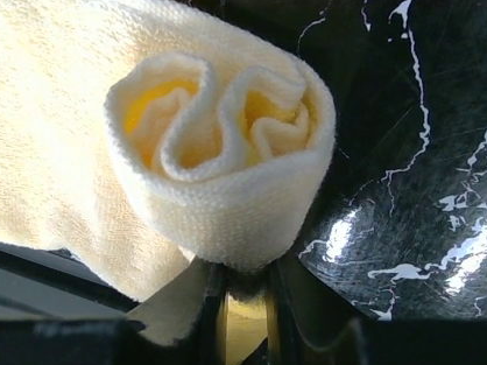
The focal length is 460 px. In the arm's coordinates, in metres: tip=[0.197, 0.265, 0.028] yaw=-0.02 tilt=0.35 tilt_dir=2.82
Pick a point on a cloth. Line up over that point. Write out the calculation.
Cloth: at (146, 169)
Spot straight below the gripper: (267, 195)
Offset right in the picture: about -0.014 m
Offset up in the picture: about 0.048 m
Picture right, in the arm's axes = (cos(yaw), sin(yaw)) = (cos(-0.02), sin(-0.02)) = (1.000, -0.020)
Picture up, in the arm's axes = (-sin(yaw), cos(yaw)) = (0.020, 1.000)
Move = offset right * picture right + offset up * picture up = -0.014 * (1.000, -0.020) + 0.048 * (0.020, 1.000) = (-0.013, 0.048) m
Target = tip + move = (0.197, 0.265) + (-0.013, 0.048) = (0.184, 0.313) m
Length of the move = sqrt((-0.013)^2 + 0.048^2) = 0.050 m
Lined up already (within 0.02 m)? 0.050 >= 0.02, so no
